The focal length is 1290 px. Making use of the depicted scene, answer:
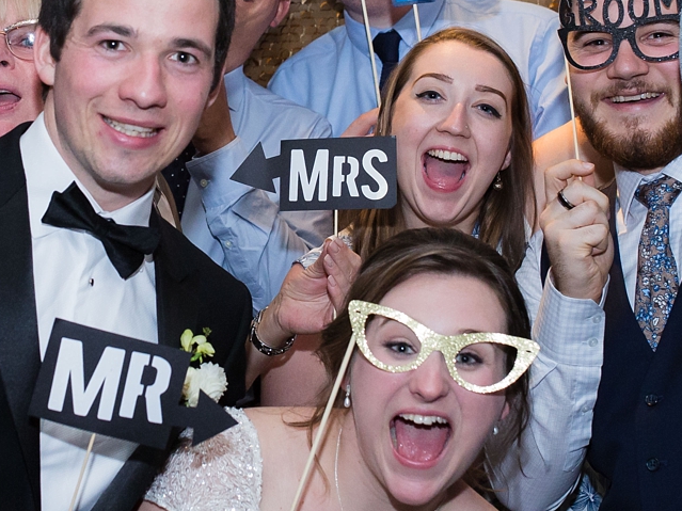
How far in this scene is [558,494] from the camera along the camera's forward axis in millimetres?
2118

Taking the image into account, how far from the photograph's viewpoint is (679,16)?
2142 millimetres

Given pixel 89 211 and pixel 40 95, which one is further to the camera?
pixel 40 95

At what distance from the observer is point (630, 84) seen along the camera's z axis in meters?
2.18

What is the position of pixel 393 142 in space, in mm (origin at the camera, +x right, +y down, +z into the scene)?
(80, -176, 2003)

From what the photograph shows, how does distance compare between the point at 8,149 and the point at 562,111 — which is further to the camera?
the point at 562,111

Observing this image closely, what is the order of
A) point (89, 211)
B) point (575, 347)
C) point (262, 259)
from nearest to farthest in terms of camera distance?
1. point (89, 211)
2. point (575, 347)
3. point (262, 259)

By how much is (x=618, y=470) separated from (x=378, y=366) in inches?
19.9

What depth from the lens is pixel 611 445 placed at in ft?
6.79

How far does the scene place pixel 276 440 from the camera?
6.26 ft

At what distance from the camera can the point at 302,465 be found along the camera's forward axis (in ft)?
6.24

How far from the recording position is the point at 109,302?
1.66 meters

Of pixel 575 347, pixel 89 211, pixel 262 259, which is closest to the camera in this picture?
pixel 89 211

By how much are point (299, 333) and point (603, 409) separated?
52cm

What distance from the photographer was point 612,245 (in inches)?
85.2

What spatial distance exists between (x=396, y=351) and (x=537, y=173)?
0.83m

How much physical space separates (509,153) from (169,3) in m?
1.00

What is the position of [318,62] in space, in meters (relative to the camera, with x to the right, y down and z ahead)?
(-0.06, -0.49, 3.23)

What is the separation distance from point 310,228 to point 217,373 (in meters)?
1.12

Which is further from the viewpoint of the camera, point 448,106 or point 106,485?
point 448,106

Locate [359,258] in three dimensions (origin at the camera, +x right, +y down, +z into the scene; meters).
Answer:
(0.03, 0.00, 2.17)

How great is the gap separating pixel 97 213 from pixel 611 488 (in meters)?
0.97

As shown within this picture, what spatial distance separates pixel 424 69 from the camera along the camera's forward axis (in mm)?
2395
